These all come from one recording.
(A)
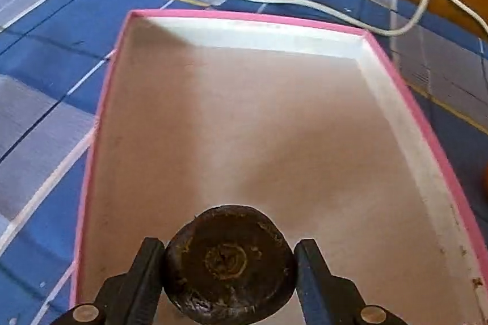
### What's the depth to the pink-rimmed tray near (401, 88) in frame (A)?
Around 216mm.

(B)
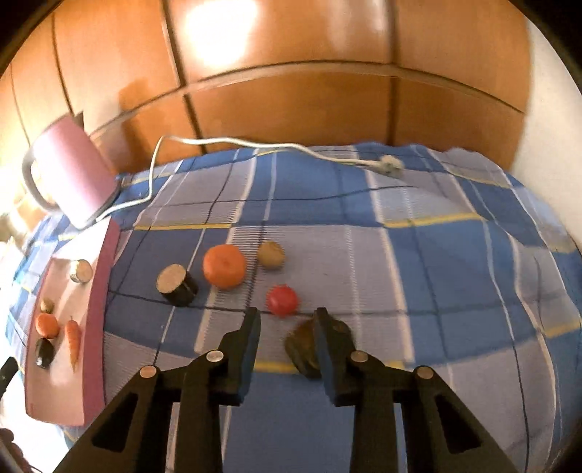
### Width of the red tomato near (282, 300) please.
Maybe 26mm.

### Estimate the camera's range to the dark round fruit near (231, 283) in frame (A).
Approximately 101mm.

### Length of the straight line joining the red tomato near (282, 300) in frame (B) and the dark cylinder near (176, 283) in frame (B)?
Close to 95mm.

